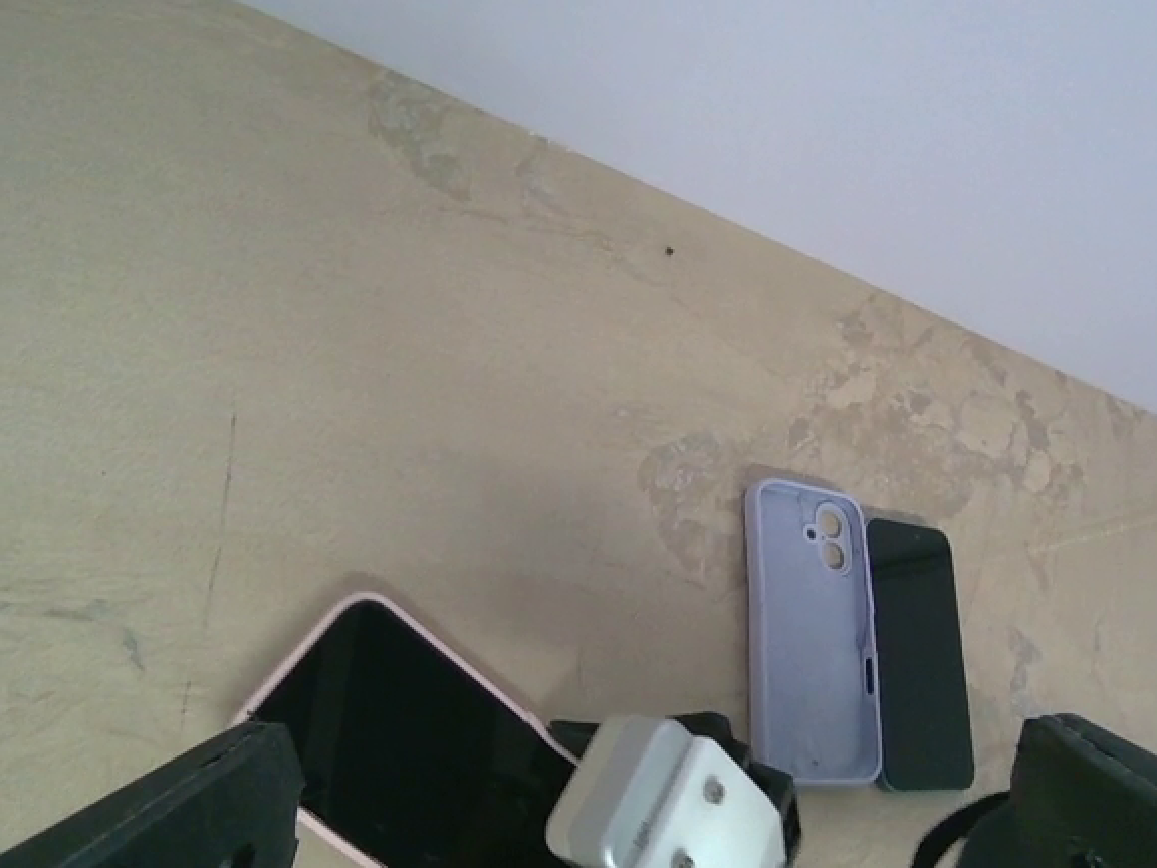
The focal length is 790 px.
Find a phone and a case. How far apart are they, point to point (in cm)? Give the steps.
Phone: at (432, 778), depth ≈ 28.5 cm
Case: at (812, 654), depth ≈ 40.1 cm
Gap across the image ≈ 16.4 cm
Depth gap = 40.1 - 28.5 = 11.6 cm
Straight-line distance = √(gap across the image² + depth gap²) = √(16.4² + 11.6²) = 20.1 cm
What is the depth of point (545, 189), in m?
0.404
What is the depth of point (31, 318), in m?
0.271
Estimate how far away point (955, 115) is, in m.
0.388
